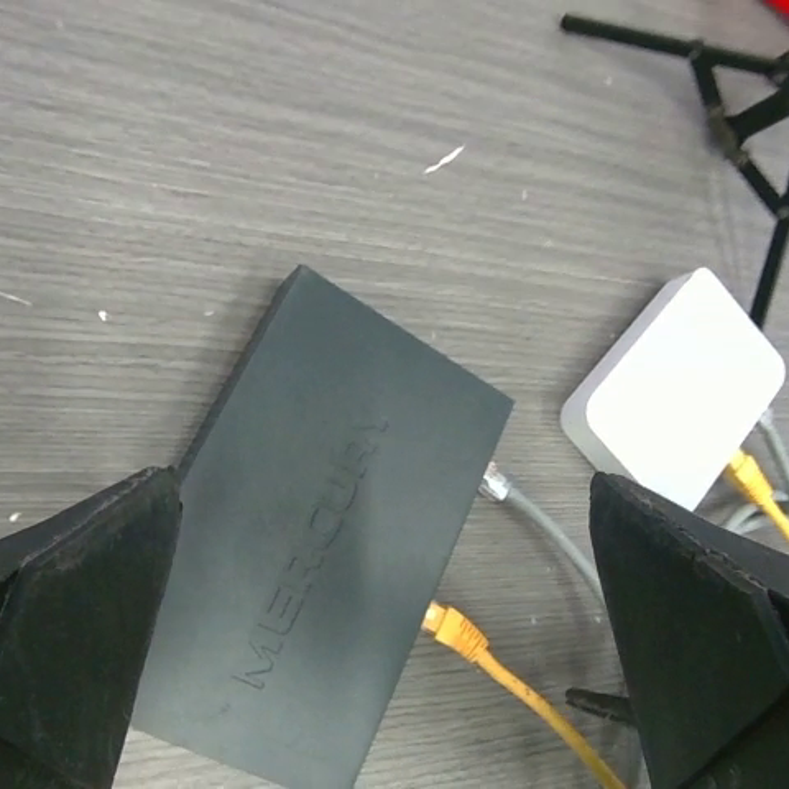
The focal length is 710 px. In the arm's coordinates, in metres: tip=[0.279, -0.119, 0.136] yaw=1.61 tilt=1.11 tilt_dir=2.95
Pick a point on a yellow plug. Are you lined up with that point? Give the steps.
Yellow plug: at (745, 475)
Going straight down, the gripper lands at: (264, 502)
Offset right in the picture ≈ 0.230 m
Offset up in the picture ≈ 0.016 m
Picture right, in the arm's axes = (cos(yaw), sin(yaw)) = (cos(1.61), sin(1.61)) = (-0.039, 0.999)
Picture up, in the arm's axes = (-sin(yaw), cos(yaw)) = (-0.999, -0.039)
Move = offset right * picture right + offset up * picture up = 0.230 * (-0.039, 0.999) + 0.016 * (-0.999, -0.039) = (-0.025, 0.229) m
Target = tip + move = (0.279, -0.119) + (-0.025, 0.229) = (0.254, 0.110) m
Length of the move = sqrt((-0.025)^2 + 0.229^2) = 0.230 m
Lined up (within 0.02 m)? 0.230 >= 0.02, so no
